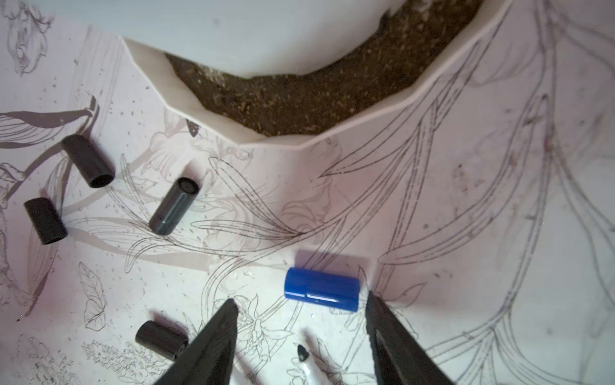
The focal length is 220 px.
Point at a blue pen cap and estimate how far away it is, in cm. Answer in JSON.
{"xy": [322, 293], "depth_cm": 9.9}
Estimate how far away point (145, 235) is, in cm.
14.8
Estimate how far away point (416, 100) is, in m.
0.083
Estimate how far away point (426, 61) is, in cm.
7.5
